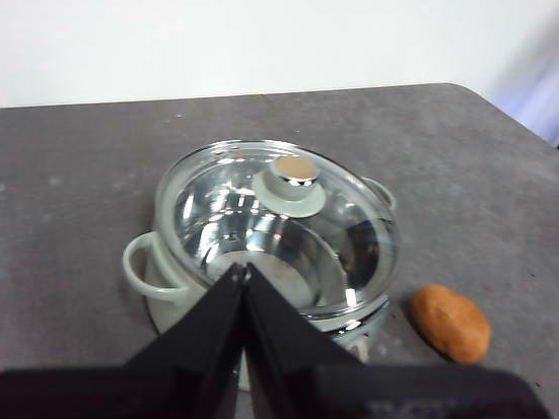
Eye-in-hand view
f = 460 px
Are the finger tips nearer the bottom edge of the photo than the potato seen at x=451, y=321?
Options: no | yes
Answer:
no
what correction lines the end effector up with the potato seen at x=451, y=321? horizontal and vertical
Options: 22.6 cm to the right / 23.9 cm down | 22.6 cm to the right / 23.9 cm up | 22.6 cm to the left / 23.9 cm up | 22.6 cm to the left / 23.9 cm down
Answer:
22.6 cm to the right / 23.9 cm down
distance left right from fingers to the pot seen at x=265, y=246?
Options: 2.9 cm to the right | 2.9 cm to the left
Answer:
2.9 cm to the right
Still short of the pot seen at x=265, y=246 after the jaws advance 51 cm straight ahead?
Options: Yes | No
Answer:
No
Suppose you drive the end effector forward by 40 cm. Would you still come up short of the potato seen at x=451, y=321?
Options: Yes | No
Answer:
No
